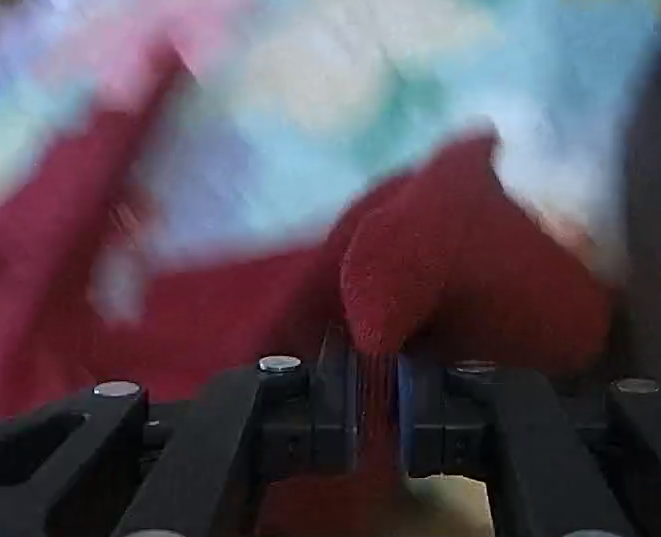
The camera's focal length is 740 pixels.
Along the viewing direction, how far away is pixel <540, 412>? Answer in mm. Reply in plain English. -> 85 millimetres from the camera.
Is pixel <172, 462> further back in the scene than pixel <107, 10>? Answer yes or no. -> no
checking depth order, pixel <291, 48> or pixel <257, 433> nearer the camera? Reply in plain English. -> Pixel <257, 433>, I think.
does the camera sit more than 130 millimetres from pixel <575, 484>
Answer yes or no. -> no
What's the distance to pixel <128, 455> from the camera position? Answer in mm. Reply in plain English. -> Pixel <128, 455> sits about 84 millimetres away.
